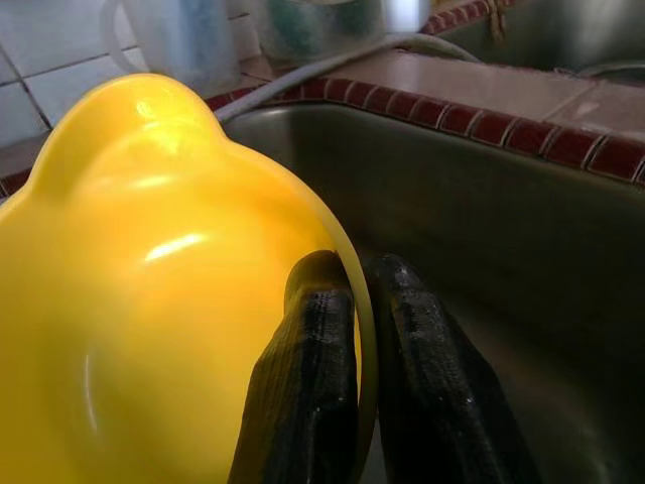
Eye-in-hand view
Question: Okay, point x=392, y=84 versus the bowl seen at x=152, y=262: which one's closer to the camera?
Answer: the bowl seen at x=152, y=262

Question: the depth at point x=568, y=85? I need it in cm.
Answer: 23.4 centimetres

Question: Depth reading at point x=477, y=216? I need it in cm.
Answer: 23.9 centimetres

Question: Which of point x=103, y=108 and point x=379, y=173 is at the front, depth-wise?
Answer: point x=103, y=108

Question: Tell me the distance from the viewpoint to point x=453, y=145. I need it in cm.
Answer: 23.0 centimetres

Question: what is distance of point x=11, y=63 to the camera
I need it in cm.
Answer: 27.5 centimetres

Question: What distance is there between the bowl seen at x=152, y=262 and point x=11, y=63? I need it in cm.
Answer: 23.5 centimetres

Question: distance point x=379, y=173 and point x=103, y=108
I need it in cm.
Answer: 19.5 centimetres

